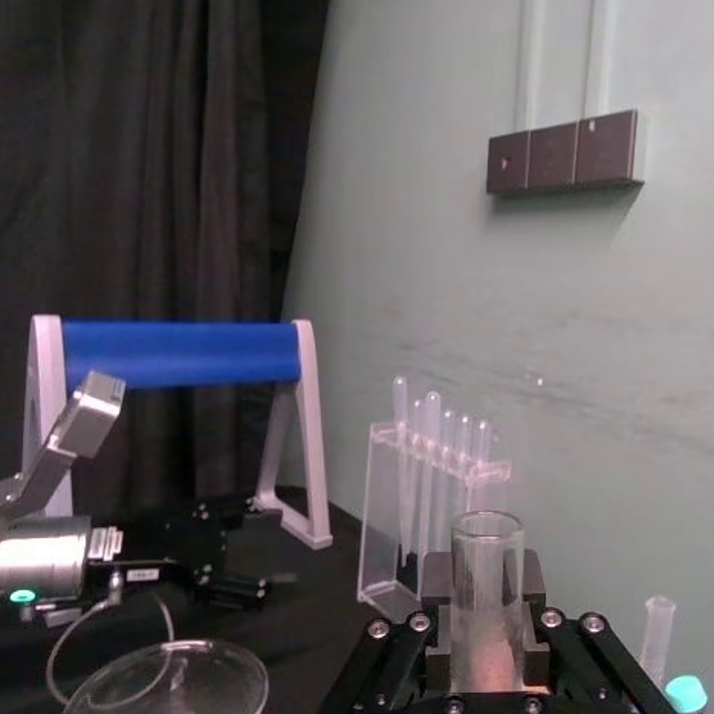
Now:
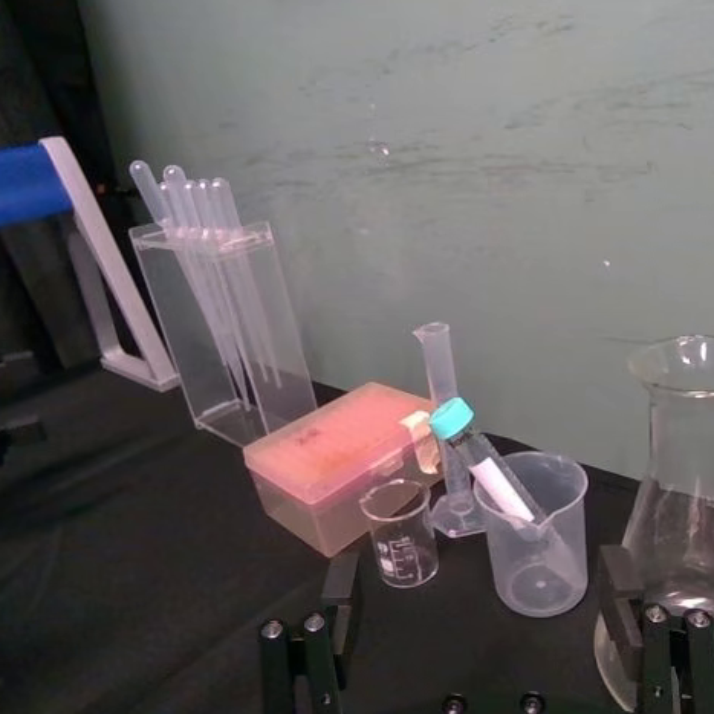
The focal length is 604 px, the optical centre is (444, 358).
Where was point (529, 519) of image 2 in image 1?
out of view
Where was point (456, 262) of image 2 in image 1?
[581, 492]
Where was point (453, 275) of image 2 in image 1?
[575, 502]
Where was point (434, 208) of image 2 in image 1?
[574, 441]
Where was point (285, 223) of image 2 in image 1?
hidden
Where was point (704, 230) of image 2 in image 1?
out of view
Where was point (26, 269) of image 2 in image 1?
[202, 396]
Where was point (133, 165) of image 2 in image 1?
[397, 380]
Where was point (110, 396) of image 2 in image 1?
[266, 539]
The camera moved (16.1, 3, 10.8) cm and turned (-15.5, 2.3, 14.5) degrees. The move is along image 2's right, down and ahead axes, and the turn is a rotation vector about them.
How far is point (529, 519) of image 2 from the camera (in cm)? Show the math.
In image 1: out of view, so can't triangulate
Depth ≈ 29.1 cm
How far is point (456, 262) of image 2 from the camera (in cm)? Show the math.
In image 1: (581, 492)
Lens distortion: small
With the camera's turn undone = (581, 492) rotated by (15.5, -2.3, -14.5) degrees = (562, 293)
Parallax in x = 562 - 456 = 106 px
Pixels from centre = 562 - 444 = 118 px
Depth = (focal length × move right - pixels from centre × move ahead) / parallax = (604 × 16.1 - 118 × 10.8) / 106 = (9724.4 - 1274.4) / 106 = 8450 / 106 = 79.7 cm
